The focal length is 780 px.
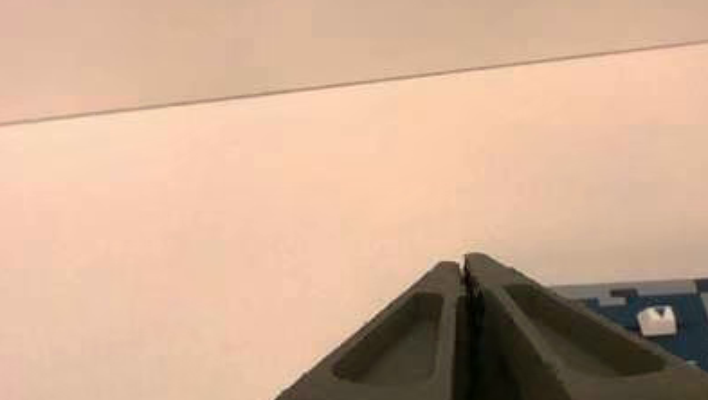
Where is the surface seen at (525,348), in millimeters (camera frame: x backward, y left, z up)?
(-96, -21, -18)

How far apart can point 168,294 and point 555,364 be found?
49.7 cm

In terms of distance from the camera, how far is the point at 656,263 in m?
0.564

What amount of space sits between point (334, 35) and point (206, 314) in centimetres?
25.6

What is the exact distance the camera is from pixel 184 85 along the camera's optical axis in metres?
0.674

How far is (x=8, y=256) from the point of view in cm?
58.7

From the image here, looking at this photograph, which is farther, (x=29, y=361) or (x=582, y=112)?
(x=582, y=112)

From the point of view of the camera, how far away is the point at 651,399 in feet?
0.265

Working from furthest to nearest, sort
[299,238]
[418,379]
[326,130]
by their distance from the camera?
1. [326,130]
2. [299,238]
3. [418,379]

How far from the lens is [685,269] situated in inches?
22.05

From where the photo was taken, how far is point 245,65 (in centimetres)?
66.6

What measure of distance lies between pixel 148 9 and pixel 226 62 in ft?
0.257

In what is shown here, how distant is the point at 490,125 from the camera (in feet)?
2.154

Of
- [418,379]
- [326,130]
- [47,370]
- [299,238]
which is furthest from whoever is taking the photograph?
[326,130]

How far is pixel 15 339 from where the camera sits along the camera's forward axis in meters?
0.544

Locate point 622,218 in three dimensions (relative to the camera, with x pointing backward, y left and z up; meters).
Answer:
(-0.590, -0.208, -0.014)

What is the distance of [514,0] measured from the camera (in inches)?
25.83

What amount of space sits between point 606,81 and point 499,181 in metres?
0.160

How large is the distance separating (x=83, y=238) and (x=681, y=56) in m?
0.543

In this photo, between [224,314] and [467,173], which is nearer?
[224,314]

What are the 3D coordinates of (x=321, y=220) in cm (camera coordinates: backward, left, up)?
(-59.8, 2.3, -1.5)

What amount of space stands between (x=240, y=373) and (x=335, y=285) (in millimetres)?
90
